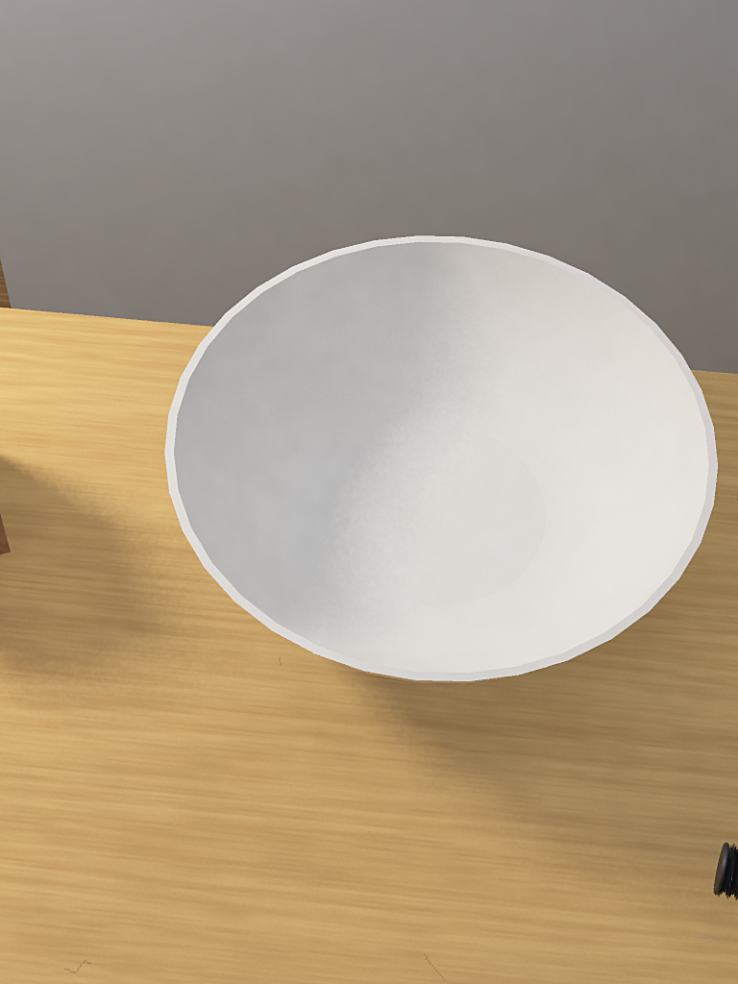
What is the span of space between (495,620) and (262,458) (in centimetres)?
10.1

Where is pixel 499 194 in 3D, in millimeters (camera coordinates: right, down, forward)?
(80, -182, 1136)

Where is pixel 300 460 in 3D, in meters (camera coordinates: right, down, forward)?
(-0.025, -0.011, 0.666)

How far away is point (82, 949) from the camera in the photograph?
1.862 ft

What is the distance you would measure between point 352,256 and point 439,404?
0.063 meters

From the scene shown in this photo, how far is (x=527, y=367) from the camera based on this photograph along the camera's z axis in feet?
2.232

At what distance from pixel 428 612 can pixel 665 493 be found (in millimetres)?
91

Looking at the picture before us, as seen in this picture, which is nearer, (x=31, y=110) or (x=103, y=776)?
(x=103, y=776)

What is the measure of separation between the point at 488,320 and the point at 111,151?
0.521 m

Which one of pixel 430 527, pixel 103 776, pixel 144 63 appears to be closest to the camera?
pixel 103 776

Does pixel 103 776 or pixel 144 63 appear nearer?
pixel 103 776

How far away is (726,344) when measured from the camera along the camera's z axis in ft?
4.027

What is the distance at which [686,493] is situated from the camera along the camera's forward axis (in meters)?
0.624

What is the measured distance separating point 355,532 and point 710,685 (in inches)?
5.24

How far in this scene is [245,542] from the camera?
63.1 cm

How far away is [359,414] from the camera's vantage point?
26.78 inches

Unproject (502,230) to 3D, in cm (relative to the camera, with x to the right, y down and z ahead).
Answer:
(8.3, -16.4, 116.1)

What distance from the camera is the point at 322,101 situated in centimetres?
108.8

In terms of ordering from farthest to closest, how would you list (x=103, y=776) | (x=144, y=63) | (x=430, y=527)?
(x=144, y=63) → (x=430, y=527) → (x=103, y=776)

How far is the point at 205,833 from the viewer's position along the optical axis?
1.936 ft

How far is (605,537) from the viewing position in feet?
2.111

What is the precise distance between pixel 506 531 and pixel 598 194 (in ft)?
1.707
